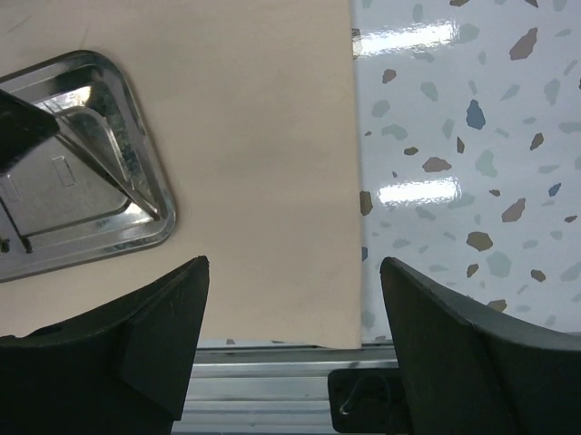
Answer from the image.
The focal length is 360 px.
How far would I have to move to get from pixel (367, 91) to pixel (193, 255) in a straight line in inches?
7.9

What's the range from the camera to the speckled tabletop at (472, 136) in inches? Write "N/A" for anything that's not in the picture.
10.5

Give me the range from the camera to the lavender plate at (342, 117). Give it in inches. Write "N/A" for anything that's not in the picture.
N/A

What's the camera depth reading for pixel (191, 111) in inches?
11.1

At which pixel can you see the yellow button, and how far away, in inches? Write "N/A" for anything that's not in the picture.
N/A

